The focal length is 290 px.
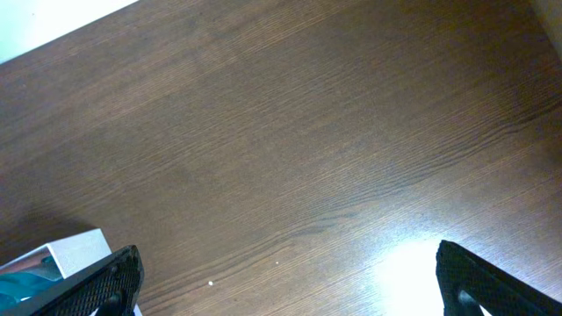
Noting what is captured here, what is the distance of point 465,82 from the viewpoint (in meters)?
0.416

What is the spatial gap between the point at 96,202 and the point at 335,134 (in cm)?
35.4

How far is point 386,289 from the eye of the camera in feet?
1.304

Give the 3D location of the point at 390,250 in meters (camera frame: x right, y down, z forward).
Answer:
(0.158, 0.132, 0.401)

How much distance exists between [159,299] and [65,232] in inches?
6.47

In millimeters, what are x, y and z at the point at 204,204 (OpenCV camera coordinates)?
(-105, 66, 403)

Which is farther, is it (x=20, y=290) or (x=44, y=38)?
(x=44, y=38)

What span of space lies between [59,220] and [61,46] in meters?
0.255

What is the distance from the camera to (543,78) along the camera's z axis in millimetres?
416

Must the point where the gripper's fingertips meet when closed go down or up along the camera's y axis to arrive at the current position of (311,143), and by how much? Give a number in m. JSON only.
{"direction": "up", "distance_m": 0.054}

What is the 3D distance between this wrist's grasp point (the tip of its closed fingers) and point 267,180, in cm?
31.1

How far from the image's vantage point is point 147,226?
0.401 meters

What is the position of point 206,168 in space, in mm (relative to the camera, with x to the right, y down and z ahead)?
(-102, 17, 406)

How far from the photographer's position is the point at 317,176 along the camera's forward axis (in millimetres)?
406

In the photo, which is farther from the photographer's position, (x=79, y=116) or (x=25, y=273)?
(x=79, y=116)

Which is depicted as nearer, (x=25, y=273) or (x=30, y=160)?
(x=25, y=273)

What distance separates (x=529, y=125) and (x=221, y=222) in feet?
1.531

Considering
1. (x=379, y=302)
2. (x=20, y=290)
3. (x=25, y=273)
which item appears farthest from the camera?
(x=379, y=302)

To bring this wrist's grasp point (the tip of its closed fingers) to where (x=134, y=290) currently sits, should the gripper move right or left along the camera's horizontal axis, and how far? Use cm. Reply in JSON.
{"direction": "left", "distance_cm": 4.2}

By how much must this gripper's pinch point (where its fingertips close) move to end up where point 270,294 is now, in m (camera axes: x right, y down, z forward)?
(-0.010, 0.157, 0.302)

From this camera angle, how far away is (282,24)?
1.375 feet

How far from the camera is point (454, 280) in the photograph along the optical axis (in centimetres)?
8.1

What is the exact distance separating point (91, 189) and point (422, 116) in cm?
48.8

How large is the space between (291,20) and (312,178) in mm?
235

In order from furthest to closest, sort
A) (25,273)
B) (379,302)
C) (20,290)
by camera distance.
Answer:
(379,302), (25,273), (20,290)

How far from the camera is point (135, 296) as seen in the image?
0.084m

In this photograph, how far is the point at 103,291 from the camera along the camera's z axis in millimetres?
73
